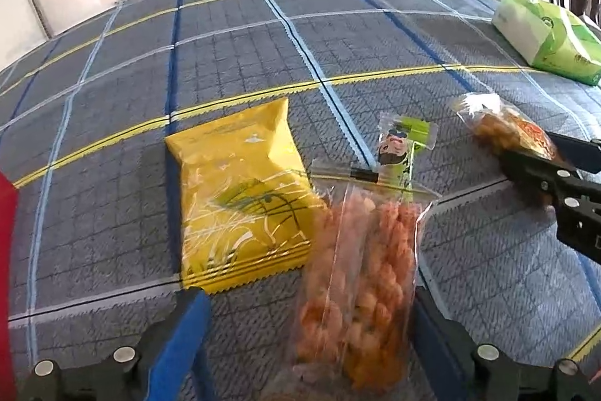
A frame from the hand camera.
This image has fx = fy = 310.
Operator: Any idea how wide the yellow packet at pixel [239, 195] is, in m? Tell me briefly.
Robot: Around 0.060 m, I'd say.
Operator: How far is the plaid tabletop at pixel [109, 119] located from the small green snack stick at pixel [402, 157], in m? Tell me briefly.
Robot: Around 0.201 m.
